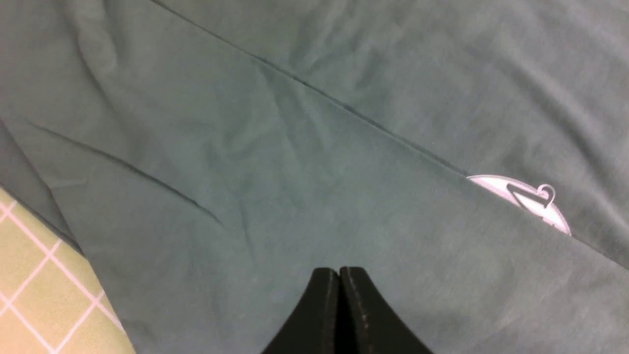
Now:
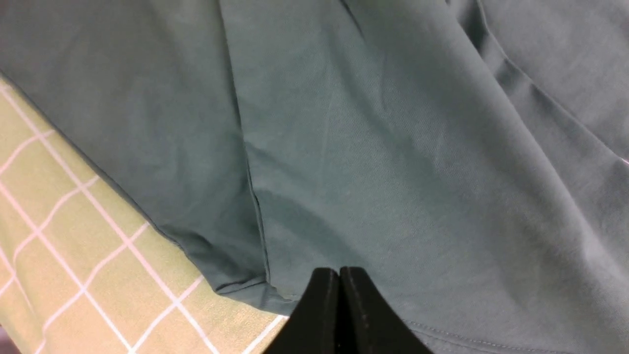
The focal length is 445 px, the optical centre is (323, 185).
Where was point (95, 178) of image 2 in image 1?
[57, 242]
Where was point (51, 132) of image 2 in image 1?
[12, 201]
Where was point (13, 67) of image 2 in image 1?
out of view
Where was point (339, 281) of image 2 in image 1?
on the gripper
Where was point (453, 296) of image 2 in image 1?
hidden
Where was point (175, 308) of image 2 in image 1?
out of view
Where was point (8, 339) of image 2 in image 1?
out of view
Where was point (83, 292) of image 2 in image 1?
out of view
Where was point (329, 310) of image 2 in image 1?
on the gripper
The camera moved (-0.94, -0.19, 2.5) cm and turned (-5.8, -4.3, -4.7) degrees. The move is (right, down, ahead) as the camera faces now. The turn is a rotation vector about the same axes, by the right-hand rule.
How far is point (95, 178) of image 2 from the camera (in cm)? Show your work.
In image 1: (57, 242)
Lens distortion: small
With the camera's turn undone = (57, 242) rotated by (5.8, 4.3, 4.7) degrees = (100, 176)
Parallax in x = 100 - 95 = 5 px, too small to triangulate
Depth by eye ≈ 28.2 cm
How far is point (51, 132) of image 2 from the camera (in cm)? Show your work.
In image 1: (12, 201)
Lens distortion: small
With the camera's turn undone = (12, 201) rotated by (5.8, 4.3, 4.7) degrees = (60, 133)
Parallax in x = 60 - 51 = 9 px, too small to triangulate
Depth by eye ≈ 29.6 cm
